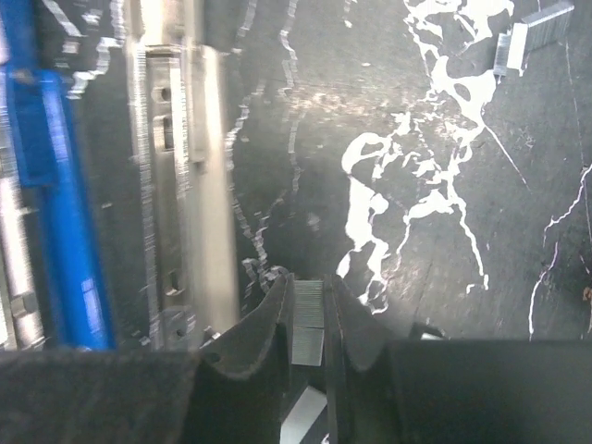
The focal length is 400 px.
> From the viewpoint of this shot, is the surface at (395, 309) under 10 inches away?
Yes
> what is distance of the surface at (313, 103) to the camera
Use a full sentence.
The depth at the surface at (313, 103) is 6.8 inches.
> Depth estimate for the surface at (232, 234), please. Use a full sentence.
The distance between the lens and the surface at (232, 234) is 7.2 inches.
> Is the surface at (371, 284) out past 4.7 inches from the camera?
Yes
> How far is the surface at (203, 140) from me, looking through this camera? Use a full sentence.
In camera coordinates, the surface at (203, 140) has a depth of 6.4 inches.
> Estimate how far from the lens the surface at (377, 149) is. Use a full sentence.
The distance from the camera to the surface at (377, 149) is 6.8 inches.
